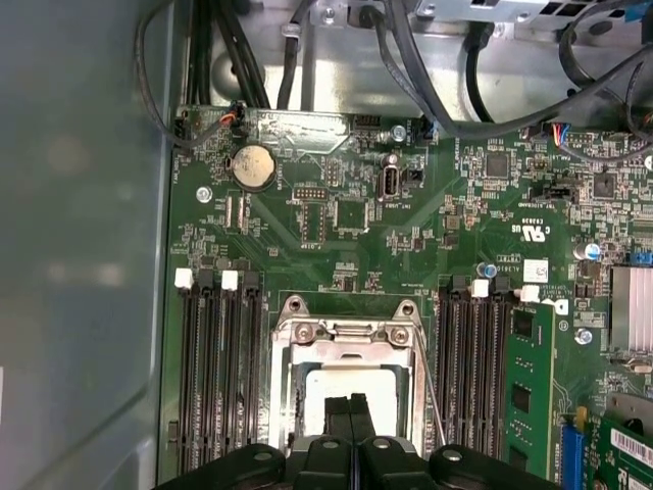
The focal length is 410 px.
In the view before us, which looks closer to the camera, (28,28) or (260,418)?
(28,28)

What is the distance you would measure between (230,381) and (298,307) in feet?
0.158

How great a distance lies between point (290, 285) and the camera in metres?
0.199

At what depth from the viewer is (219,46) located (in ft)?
0.703

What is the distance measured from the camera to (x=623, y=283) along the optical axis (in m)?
0.200

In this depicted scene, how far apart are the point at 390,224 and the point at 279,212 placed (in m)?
0.055

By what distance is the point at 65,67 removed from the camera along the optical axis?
0.112 metres

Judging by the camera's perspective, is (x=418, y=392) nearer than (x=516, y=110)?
Yes

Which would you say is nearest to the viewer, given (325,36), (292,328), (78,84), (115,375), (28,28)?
(28,28)

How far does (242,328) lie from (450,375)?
0.343 ft

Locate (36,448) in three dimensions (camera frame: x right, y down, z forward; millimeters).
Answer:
(-76, 53, 106)

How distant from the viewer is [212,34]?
0.702 ft

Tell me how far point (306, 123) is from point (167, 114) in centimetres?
6.6

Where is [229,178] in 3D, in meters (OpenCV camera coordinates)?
(-0.047, -0.035, 0.198)

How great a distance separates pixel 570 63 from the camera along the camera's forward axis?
19.6 cm

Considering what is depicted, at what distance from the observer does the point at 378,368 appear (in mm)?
193

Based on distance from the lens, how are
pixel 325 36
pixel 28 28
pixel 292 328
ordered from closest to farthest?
1. pixel 28 28
2. pixel 292 328
3. pixel 325 36

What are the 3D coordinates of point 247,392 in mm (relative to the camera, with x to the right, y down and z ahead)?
(-37, 69, 194)

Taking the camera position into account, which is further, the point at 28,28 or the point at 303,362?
the point at 303,362

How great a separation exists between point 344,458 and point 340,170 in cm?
13.6

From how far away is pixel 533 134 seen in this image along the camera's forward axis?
0.677 feet

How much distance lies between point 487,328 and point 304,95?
0.152 metres

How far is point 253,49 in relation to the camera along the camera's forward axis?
0.712 ft
